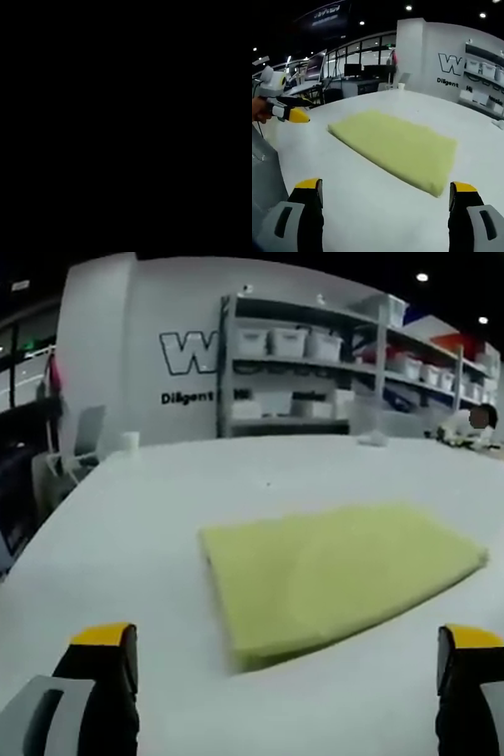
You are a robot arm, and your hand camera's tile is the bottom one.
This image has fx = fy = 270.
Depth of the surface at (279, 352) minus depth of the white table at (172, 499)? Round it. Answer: About 149 centimetres.
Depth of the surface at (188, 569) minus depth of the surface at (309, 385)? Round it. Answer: About -244 centimetres.
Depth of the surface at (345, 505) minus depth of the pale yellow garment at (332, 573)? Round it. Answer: About 18 centimetres.
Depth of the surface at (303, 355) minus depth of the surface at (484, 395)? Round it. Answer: About -80 centimetres.
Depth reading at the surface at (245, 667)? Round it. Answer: About 18 centimetres.
